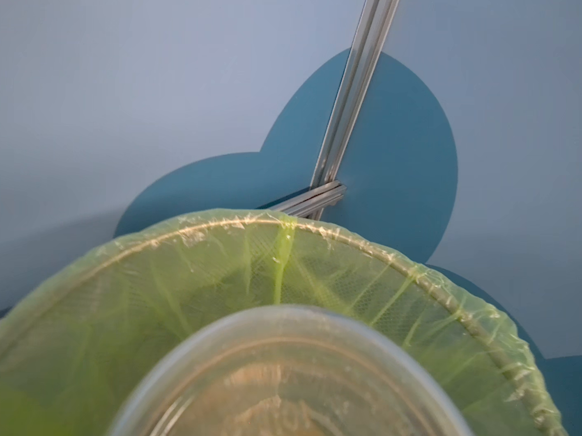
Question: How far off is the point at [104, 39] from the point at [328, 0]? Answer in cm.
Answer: 24.3 cm

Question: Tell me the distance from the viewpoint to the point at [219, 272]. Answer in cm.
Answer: 16.5 cm

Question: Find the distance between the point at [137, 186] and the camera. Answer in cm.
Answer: 31.7 cm

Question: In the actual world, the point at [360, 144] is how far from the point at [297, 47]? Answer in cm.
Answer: 20.1 cm

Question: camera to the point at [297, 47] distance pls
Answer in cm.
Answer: 35.3 cm

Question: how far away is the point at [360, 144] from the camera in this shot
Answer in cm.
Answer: 50.2 cm

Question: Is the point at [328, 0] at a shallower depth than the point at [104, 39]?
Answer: no

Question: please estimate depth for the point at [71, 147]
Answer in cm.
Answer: 25.1 cm

